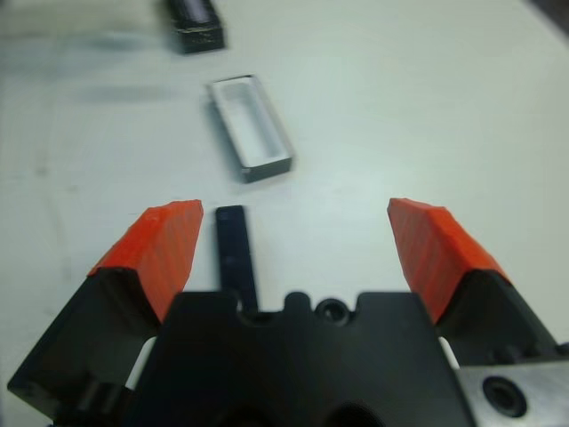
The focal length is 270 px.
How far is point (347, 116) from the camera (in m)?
0.282
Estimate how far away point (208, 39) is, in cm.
28.0
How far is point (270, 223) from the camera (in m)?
0.233
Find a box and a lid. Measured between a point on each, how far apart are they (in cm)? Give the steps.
Box: pixel (252, 125), depth ≈ 26.0 cm
Lid: pixel (193, 26), depth ≈ 26.8 cm
Offset in the image plane ≈ 12.2 cm
Depth offset = 26.8 - 26.0 = 0.8 cm
Total distance = sqrt(offset in the image plane^2 + depth offset^2) = sqrt(12.2^2 + 0.8^2) = 12.2 cm
